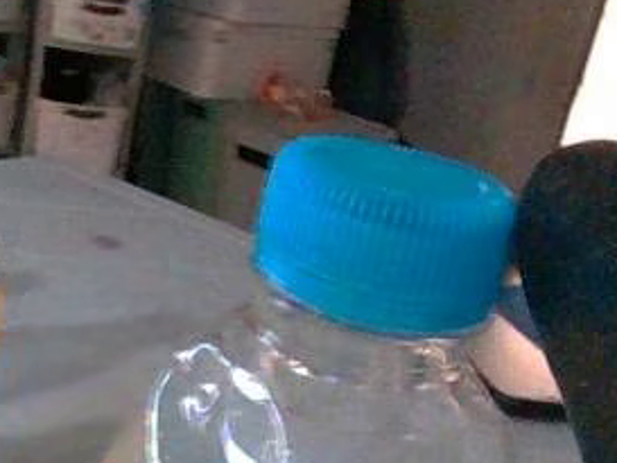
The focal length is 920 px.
**Question:** What depth would a depth sensor at the camera report for point <233, 394>? Reply in plain English.
**Answer:** 11.4 cm.

**Question:** What's the distance from my viewpoint to the blue cap at <383, 238>? Reply in plain English.
**Answer:** I'd estimate 9.9 cm.

